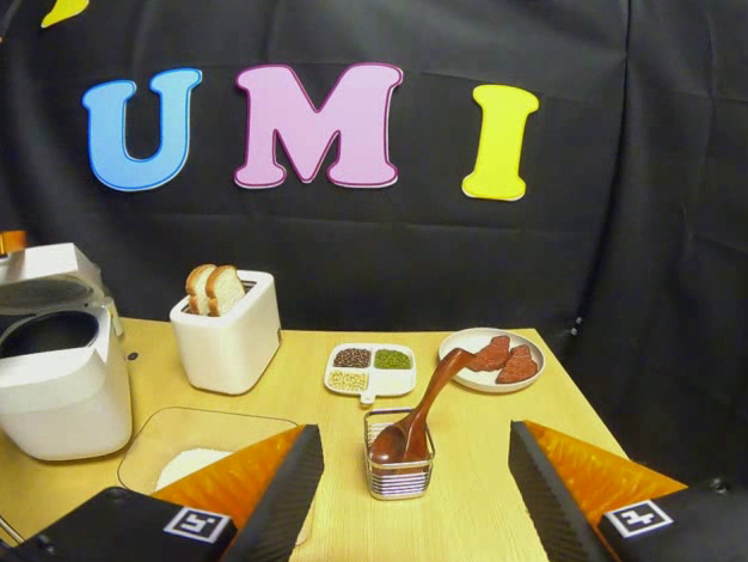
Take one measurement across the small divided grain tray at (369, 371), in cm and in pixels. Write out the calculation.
True size: about 16.6 cm
Edge pixels: (324, 373), (417, 373)
Size in the image = 417 - 324 = 93 px
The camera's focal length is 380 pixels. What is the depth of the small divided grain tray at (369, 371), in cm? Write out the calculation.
Distance from the camera = focal length * true size / size in the image = 380 * 16.6 / 93 = 67.8 cm
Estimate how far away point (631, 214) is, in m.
0.876
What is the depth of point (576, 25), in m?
0.775
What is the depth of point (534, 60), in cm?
79.0
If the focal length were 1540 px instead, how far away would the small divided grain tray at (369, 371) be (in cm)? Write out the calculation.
Distance from the camera = focal length * true size / size in the image = 1540 * 16.6 / 93 = 274.9 cm
